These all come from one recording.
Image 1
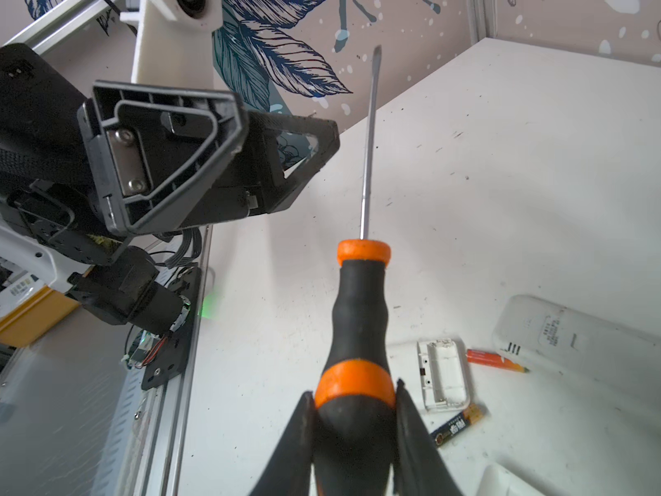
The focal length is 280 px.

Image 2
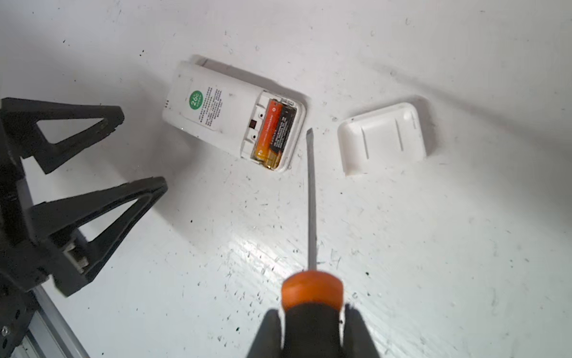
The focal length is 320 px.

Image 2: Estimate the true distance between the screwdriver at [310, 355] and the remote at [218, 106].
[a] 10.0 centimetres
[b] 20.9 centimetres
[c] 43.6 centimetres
[b]
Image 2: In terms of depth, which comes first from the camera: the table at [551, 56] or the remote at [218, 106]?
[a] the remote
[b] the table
[b]
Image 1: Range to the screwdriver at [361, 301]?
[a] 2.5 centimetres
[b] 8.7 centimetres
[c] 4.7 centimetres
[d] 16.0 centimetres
[b]
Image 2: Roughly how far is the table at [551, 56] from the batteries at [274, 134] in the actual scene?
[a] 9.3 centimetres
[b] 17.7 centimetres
[b]
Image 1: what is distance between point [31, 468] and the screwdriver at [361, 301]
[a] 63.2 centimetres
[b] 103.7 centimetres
[a]
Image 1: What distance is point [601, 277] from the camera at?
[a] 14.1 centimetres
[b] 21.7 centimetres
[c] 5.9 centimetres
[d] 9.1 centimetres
[b]
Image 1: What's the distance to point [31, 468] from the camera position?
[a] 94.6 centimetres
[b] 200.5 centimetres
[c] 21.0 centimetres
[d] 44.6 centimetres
[d]
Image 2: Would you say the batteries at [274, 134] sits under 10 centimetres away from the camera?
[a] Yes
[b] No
[b]
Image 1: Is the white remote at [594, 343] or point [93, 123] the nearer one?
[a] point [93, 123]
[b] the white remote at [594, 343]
[a]
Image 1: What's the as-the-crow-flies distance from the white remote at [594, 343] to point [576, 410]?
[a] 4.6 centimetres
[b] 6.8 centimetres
[a]
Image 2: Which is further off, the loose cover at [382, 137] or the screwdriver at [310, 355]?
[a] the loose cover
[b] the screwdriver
[a]
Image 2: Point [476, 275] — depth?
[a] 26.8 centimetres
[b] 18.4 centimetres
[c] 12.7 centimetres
[b]
